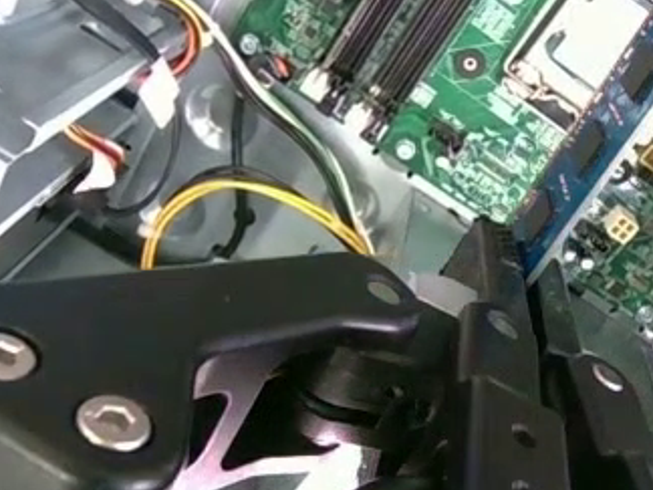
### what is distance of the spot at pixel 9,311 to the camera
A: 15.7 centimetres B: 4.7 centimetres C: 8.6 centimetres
C

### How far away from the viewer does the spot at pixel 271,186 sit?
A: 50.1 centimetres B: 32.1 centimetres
B

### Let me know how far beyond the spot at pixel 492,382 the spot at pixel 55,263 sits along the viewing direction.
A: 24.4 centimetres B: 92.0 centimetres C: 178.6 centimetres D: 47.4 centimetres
A

